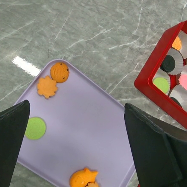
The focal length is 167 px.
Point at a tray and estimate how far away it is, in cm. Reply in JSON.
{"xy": [87, 128], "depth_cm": 37.0}
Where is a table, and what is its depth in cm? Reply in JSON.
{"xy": [87, 21], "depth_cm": 39.6}
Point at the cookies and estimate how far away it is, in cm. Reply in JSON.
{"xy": [47, 86], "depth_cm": 34.4}
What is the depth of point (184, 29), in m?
0.428
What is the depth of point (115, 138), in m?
0.386
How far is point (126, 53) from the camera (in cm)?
41.7
